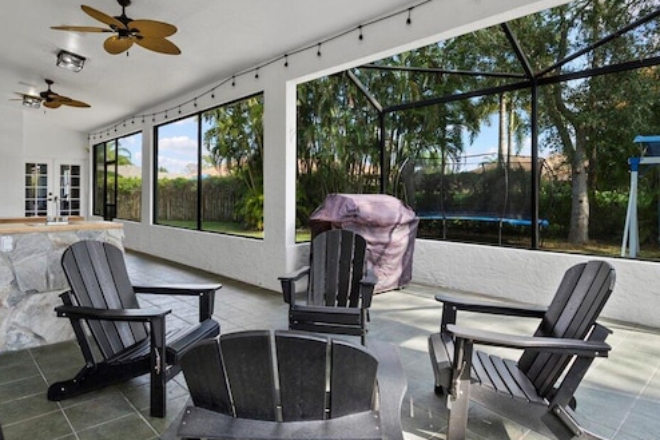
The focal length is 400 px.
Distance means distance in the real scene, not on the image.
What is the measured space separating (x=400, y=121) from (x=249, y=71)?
239 cm

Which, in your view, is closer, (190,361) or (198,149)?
(190,361)

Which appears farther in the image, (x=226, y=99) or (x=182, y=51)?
(x=226, y=99)

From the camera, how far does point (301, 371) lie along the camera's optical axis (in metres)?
1.11

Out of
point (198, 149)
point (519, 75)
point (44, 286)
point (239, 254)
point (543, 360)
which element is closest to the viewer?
point (543, 360)

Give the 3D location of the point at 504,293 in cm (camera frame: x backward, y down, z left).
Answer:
(-492, 86, -204)

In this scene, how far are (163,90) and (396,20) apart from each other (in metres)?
4.42

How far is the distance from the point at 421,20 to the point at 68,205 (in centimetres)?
1052

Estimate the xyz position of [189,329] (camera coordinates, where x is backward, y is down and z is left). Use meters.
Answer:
(-2.74, 0.75, 0.97)

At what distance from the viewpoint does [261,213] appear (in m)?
7.64

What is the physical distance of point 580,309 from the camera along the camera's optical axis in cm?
211

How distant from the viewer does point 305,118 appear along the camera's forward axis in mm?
7377

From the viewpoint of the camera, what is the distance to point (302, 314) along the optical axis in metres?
2.90

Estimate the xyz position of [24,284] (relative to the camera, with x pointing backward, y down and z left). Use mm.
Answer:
(-3215, 528, 2527)

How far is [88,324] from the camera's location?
8.02 ft

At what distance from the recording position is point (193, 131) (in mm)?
7579

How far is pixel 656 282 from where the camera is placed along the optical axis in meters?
4.00

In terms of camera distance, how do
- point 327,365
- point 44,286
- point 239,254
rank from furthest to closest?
point 239,254, point 44,286, point 327,365

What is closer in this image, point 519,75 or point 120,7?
point 120,7

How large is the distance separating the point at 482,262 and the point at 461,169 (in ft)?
4.61

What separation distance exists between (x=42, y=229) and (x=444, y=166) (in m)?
4.95

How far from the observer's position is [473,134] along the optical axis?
5.67 m

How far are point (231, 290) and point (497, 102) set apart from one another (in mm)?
4263
